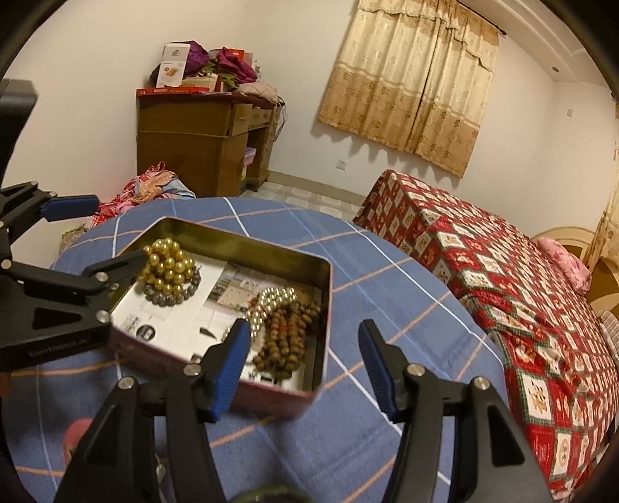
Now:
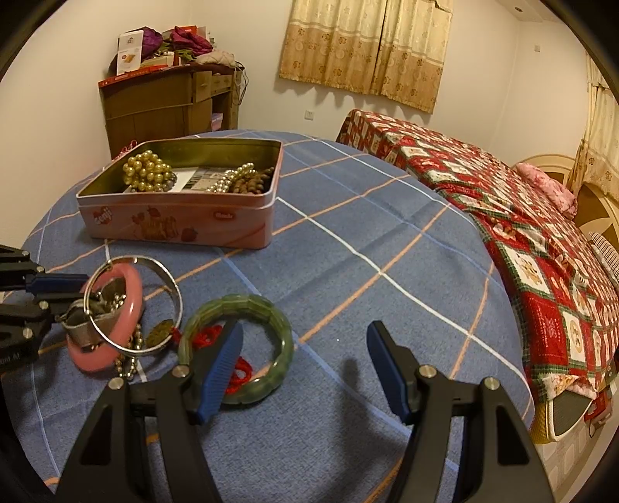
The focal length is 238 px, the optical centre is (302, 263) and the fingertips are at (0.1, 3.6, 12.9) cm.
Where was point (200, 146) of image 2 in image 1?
[233, 238]
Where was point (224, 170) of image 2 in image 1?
[257, 278]
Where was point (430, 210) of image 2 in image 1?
[465, 351]
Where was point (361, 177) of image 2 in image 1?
[404, 301]
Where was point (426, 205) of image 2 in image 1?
[462, 342]
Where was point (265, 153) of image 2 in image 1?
[309, 263]
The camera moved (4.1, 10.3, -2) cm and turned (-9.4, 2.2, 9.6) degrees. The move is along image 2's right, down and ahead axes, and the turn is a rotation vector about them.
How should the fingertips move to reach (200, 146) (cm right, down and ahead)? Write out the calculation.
In image 1: (233, 238)
Lens distortion: too large to triangulate
Estimated depth ~ 26.1 cm
Right of the camera ~ -13.2 cm
Down from the camera ~ -15.2 cm
Offset = (right, down, depth) - fingertips = (-13.2, -15.2, 26.1) - (0.1, 3.6, 12.9) = (-13.3, -18.8, 13.2) cm
Between the fingers? no
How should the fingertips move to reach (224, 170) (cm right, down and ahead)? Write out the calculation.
In image 1: (257, 278)
Lens distortion: too large to triangulate
Estimated depth ~ 28.4 cm
Right of the camera ~ -10.3 cm
Down from the camera ~ -12.3 cm
Offset = (right, down, depth) - fingertips = (-10.3, -12.3, 28.4) - (0.1, 3.6, 12.9) = (-10.4, -15.9, 15.5) cm
Between the fingers? no
